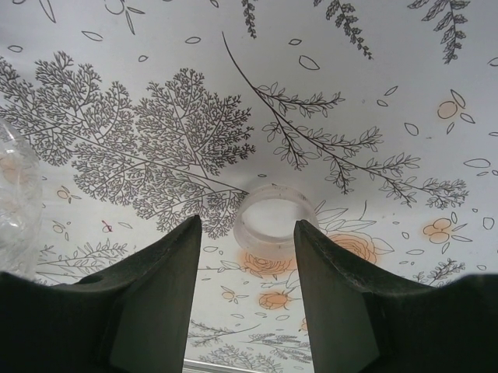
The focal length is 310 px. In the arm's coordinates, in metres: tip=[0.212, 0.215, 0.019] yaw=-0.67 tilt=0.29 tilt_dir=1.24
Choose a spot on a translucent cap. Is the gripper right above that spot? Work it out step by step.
Translucent cap: at (274, 220)
Where the gripper would land: (248, 215)
Error right in the picture ~ 0.013 m
Error up in the picture ~ -0.002 m
Picture right, in the arm's axes = (cos(yaw), sin(yaw)) = (cos(-0.67), sin(-0.67)) = (0.784, -0.621)
Picture up, in the arm's axes = (-sin(yaw), cos(yaw)) = (0.621, 0.784)
Move = error right * picture right + error up * picture up = 0.013 * (0.784, -0.621) + (-0.002) * (0.621, 0.784) = (0.009, -0.010) m
Target = tip + move = (0.212, 0.215) + (0.009, -0.010) = (0.221, 0.205) m
Length of the move = sqrt(0.009**2 + (-0.010)**2) = 0.013 m
Lined up (within 0.02 m)? 0.013 < 0.02, so yes
